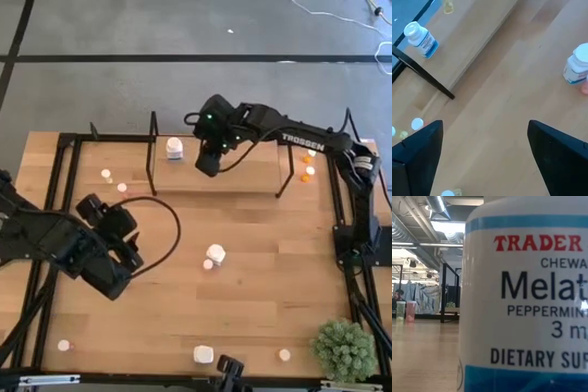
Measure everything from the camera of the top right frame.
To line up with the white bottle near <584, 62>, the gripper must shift right.
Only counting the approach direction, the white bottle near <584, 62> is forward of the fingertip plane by 20.7 centimeters.
